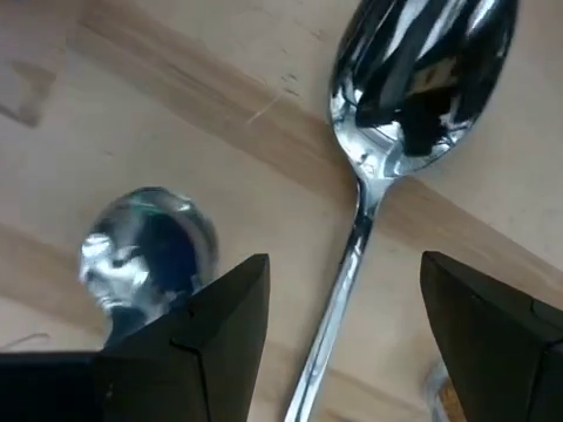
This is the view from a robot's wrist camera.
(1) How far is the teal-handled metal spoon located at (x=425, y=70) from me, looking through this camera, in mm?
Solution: It's about 91 mm away.
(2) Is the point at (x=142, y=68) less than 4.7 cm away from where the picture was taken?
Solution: No
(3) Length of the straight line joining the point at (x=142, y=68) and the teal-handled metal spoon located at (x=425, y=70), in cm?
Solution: Around 7.5 cm, point to point.
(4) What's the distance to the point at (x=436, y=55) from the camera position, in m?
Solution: It's 0.089 m away.
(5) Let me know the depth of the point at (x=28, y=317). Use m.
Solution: Maybe 0.135 m.
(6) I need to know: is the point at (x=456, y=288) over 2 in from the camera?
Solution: Yes
